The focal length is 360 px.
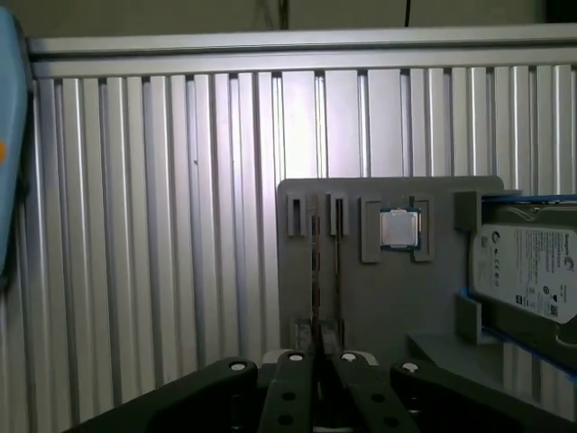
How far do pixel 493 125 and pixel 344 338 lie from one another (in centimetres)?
23.8

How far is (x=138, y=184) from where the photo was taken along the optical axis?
32.2 cm

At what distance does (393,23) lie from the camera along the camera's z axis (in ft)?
1.09

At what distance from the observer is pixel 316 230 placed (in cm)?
31.1

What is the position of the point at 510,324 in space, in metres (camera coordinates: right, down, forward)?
(0.165, 0.077, 0.262)

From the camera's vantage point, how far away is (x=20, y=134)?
0.29 metres

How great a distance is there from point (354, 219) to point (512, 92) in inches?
7.46

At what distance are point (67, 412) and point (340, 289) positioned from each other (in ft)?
0.91

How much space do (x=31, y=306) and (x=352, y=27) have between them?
1.281 feet

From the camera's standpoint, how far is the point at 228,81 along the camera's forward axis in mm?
322

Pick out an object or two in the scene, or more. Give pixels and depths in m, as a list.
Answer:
- CPU [400,226]: 0.311 m
- drive [527,271]: 0.243 m

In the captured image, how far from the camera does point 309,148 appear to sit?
32.4cm

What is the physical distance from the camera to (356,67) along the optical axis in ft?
1.06

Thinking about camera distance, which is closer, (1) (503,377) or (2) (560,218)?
(2) (560,218)

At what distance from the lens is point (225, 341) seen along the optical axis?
0.33 m

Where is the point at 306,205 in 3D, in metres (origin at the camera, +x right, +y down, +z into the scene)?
(0.015, -0.014, 0.313)

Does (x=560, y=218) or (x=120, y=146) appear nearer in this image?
(x=560, y=218)
